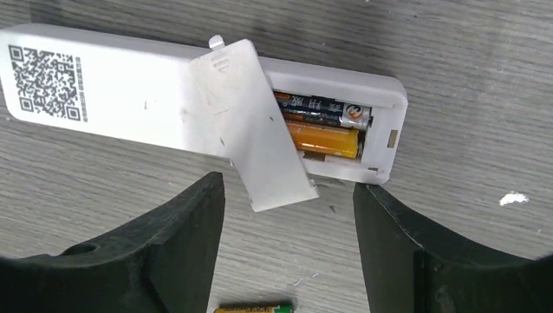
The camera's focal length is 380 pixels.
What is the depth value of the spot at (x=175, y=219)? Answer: 9.9 cm.
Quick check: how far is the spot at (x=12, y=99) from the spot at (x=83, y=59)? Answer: 3.8 cm.
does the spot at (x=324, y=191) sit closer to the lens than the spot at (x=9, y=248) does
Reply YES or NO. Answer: YES.
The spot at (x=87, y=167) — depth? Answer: 18.3 cm.
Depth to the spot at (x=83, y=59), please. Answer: 13.3 cm.
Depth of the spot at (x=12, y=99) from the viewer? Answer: 14.7 cm.
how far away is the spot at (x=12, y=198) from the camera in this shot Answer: 20.3 cm.
